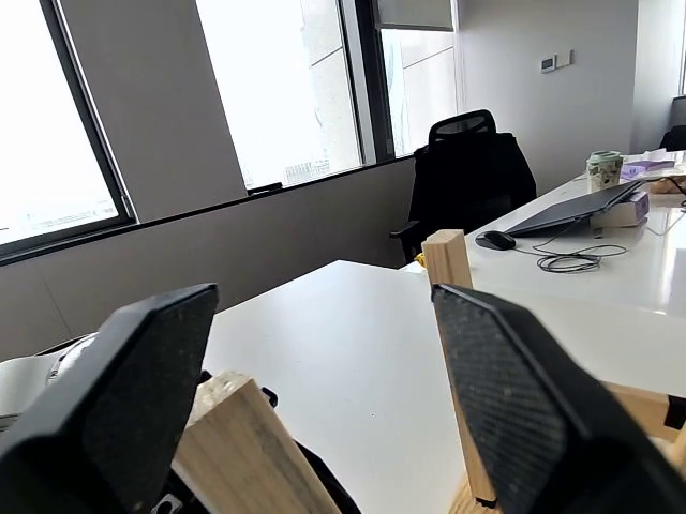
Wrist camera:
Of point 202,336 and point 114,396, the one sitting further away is point 202,336.
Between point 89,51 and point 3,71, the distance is 279 mm.
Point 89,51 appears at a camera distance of 1079 mm.
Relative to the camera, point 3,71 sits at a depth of 1021 mm.
